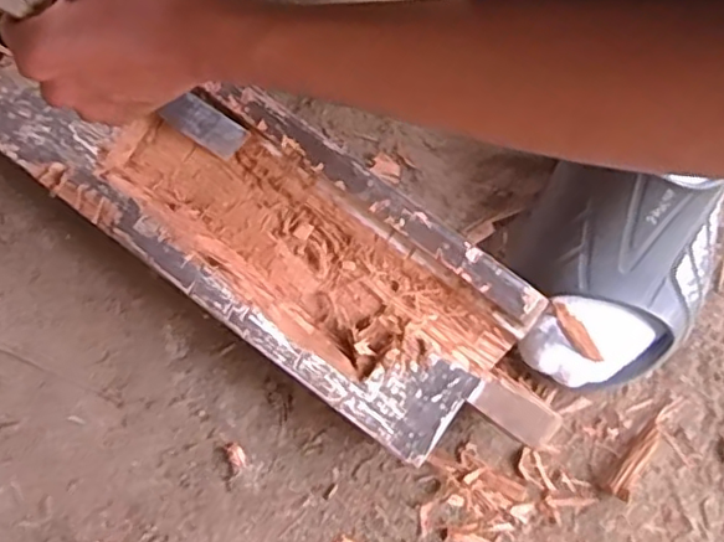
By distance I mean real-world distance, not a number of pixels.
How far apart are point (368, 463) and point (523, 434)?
111mm

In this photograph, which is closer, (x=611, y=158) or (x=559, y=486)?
(x=611, y=158)

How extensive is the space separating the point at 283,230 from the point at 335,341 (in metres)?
0.080

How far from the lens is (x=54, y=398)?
484 mm

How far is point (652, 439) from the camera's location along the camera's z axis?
20.86 inches

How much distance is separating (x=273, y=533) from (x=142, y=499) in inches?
3.57

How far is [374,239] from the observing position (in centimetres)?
47.7

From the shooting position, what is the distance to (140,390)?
0.494 m

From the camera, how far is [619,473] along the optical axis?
525 millimetres

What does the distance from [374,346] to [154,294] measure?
0.525ft

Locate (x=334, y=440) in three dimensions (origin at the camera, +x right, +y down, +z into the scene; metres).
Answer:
(-0.021, 0.114, 0.513)

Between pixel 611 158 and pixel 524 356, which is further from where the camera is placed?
pixel 524 356

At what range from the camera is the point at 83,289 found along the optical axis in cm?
49.3

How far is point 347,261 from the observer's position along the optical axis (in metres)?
0.479

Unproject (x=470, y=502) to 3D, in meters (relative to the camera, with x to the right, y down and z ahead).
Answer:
(0.068, 0.152, 0.519)

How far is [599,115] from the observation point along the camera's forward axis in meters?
0.276

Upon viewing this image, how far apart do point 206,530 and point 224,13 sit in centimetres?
33.7

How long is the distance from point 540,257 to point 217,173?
0.731ft

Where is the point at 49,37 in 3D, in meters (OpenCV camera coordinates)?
(-0.158, -0.118, 0.339)

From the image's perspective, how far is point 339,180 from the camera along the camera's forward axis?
466 mm

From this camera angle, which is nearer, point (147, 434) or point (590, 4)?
point (590, 4)
